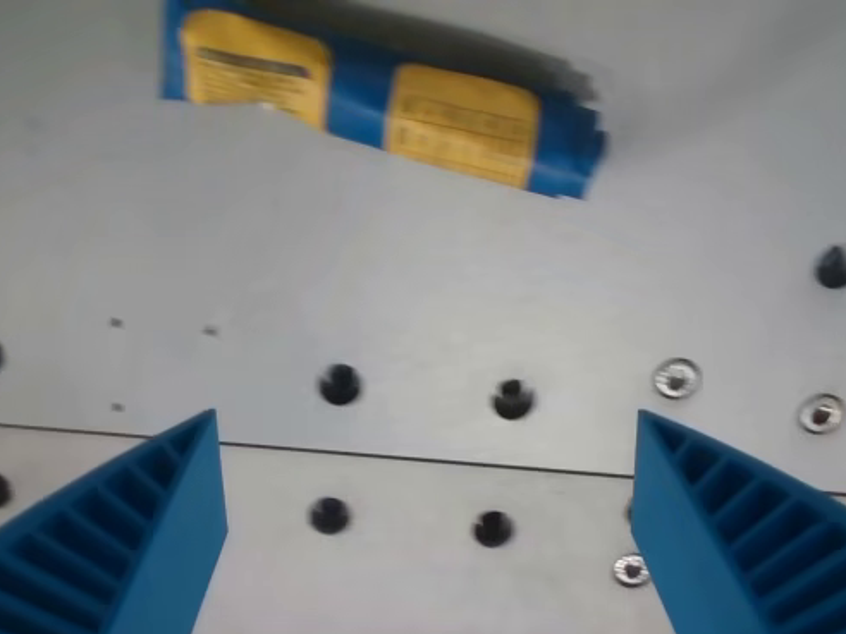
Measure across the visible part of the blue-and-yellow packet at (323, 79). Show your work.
Actual size ~ 14.9 cm
Endpoints: (166, 39), (602, 151)
Size in pixels = sqrt((602 - 166)**2 + (151 - 39)**2) = 450 px
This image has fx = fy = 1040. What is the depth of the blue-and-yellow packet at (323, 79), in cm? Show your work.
Distance = focal length * actual size / size in pixels = 1040 * 14.9 / 450 = 34.4 cm
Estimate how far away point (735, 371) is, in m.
0.422
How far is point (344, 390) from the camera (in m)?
0.423
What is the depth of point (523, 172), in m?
0.354
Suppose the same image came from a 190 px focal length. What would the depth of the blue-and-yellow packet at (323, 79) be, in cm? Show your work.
Distance = focal length * actual size / size in pixels = 190 * 14.9 / 450 = 6.3 cm
